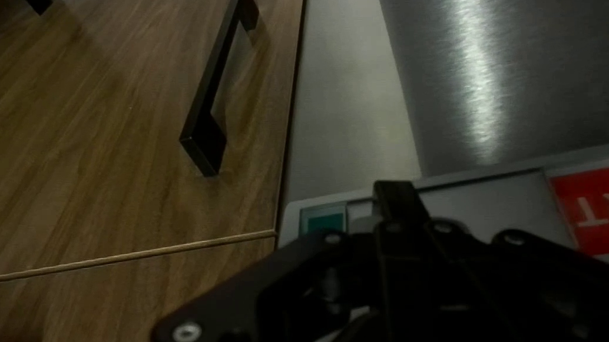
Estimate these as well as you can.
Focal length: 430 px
<question>Distance of the point at (112,48) relative to the point at (409,26) in centimetres? Tell me briefly.</question>
<answer>About 36.2 cm, straight-line.</answer>
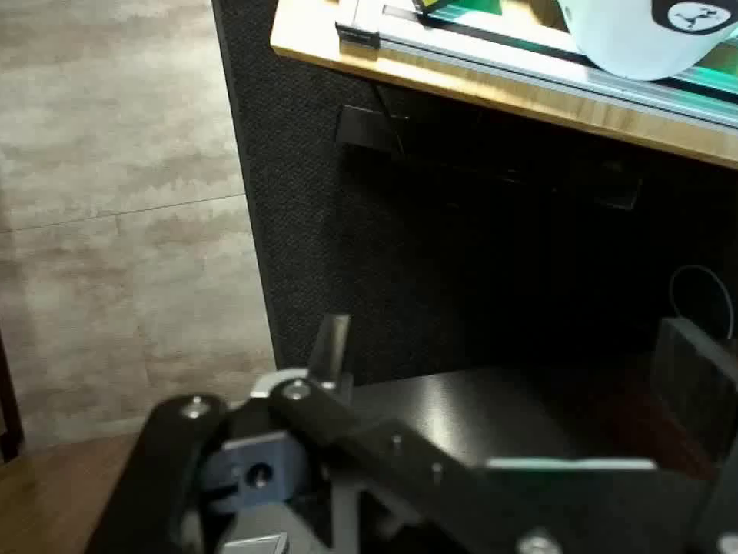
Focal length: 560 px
<question>Distance of the point at (17,382) relative to the point at (43,403) in centimetres? Tell me briefly.</question>
<answer>About 7.3 cm, straight-line.</answer>
